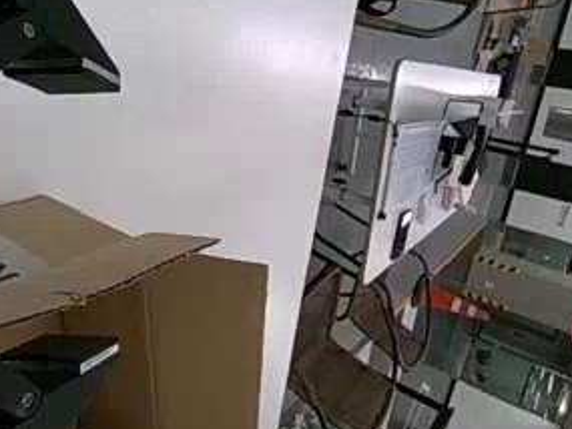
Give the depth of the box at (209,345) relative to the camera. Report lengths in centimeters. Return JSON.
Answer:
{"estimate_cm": 26.0}
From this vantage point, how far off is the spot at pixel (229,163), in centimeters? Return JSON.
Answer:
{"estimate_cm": 44.5}
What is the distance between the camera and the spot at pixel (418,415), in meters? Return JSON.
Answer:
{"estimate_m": 5.594}
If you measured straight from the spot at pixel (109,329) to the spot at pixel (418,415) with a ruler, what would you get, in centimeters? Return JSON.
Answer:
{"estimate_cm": 618.9}
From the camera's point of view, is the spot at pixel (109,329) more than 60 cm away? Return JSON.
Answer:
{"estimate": false}
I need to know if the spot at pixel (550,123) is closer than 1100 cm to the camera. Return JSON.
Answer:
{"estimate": true}
